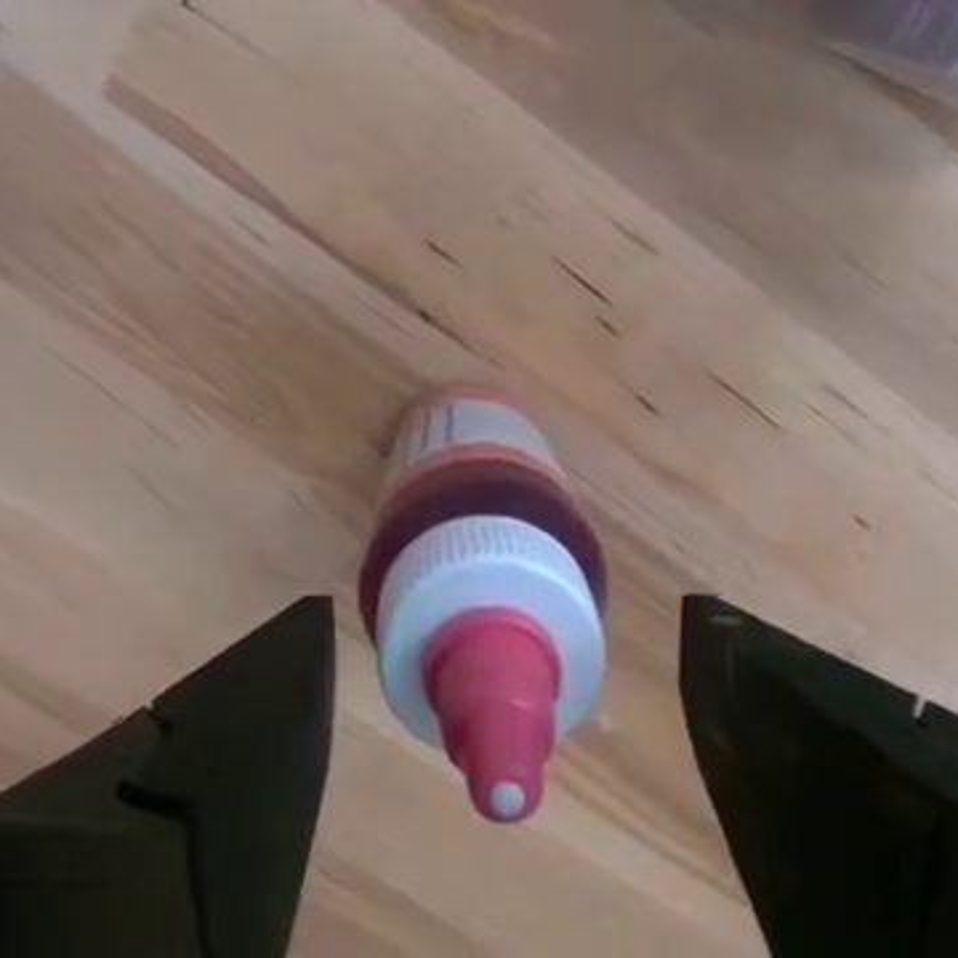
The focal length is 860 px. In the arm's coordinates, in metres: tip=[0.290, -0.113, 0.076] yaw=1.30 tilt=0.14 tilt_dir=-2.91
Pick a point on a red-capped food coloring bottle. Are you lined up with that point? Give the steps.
Red-capped food coloring bottle: at (482, 568)
Going straight down, the gripper lands at: (510, 628)
Offset right in the picture ≈ -0.003 m
Offset up in the picture ≈ 0.013 m
Picture right, in the arm's axes = (cos(yaw), sin(yaw)) = (cos(1.30), sin(1.30)) = (0.267, 0.964)
Picture up, in the arm's axes = (-sin(yaw), cos(yaw)) = (-0.964, 0.267)
Move = offset right · picture right + offset up · picture up = -0.003 · (0.267, 0.964) + 0.013 · (-0.964, 0.267) = (-0.013, 0.001) m
Goal = tip + move = (0.290, -0.113) + (-0.013, 0.001) = (0.277, -0.112) m
Distance to move = √((-0.013)² + 0.001²) = 0.013 m
Lined up (within 0.02 m)? 0.013 < 0.02, so yes
